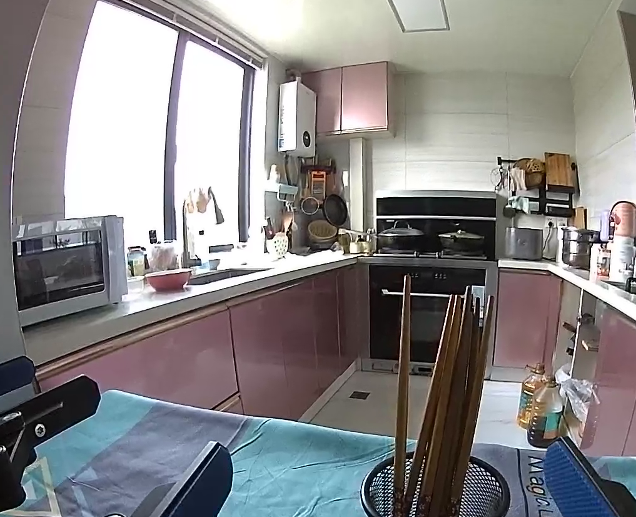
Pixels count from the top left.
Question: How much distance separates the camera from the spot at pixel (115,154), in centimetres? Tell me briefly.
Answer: In camera coordinates, the spot at pixel (115,154) has a depth of 151.2 cm.

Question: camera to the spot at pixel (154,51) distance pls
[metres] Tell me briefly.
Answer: Looking through the camera, the spot at pixel (154,51) is about 1.645 m away.

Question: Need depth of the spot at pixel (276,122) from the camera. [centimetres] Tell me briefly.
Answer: The camera sees the spot at pixel (276,122) at a depth of 255.5 cm.

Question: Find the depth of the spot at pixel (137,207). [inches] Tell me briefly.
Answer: In camera coordinates, the spot at pixel (137,207) has a depth of 65.3 in.

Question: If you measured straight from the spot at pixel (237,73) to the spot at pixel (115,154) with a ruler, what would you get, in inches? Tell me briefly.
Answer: distance from the spot at pixel (237,73) to the spot at pixel (115,154) is roughly 46.7 in

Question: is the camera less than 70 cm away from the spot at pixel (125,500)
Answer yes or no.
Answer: yes

